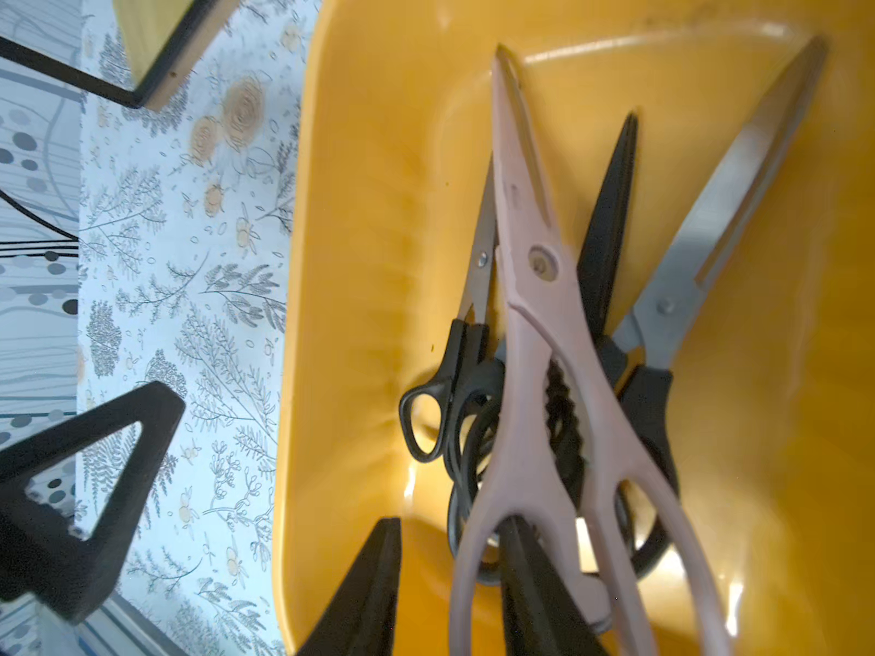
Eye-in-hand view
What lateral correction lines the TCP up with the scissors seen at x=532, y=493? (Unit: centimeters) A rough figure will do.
right: 2
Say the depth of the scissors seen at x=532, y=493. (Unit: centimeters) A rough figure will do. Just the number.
9
